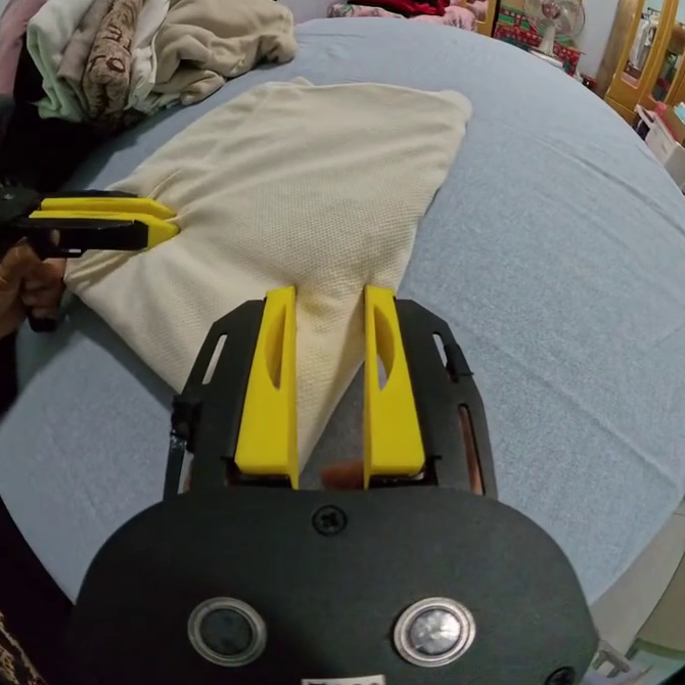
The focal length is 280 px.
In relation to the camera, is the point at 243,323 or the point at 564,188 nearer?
the point at 243,323

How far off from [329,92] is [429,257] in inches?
9.34

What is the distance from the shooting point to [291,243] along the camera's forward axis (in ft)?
0.565

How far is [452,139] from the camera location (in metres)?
0.212

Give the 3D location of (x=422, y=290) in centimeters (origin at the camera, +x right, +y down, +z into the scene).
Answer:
(5.6, -3.5, 19.0)

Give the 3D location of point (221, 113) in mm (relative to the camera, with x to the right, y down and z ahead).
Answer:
(-141, -260, 242)

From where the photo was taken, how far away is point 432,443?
0.069 m

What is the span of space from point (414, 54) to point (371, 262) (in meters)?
0.528

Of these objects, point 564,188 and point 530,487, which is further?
point 564,188

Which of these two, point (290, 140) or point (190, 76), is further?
point (190, 76)

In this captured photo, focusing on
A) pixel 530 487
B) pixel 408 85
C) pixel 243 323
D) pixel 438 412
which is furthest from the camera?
pixel 408 85

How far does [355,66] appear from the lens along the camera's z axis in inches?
12.98

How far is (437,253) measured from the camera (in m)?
0.198

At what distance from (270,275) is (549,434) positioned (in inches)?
8.21

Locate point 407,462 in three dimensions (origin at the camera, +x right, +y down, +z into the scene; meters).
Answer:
(0.016, 0.029, 0.066)

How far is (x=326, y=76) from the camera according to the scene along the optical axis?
321 mm

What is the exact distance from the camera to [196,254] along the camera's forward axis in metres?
0.189

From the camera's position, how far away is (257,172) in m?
0.208

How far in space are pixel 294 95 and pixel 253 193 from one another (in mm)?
175

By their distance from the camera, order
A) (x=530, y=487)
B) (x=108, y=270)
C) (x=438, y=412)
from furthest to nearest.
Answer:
(x=108, y=270)
(x=530, y=487)
(x=438, y=412)

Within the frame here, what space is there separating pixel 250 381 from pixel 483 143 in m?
0.326

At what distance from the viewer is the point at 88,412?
176 millimetres

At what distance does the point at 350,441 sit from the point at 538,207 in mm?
255
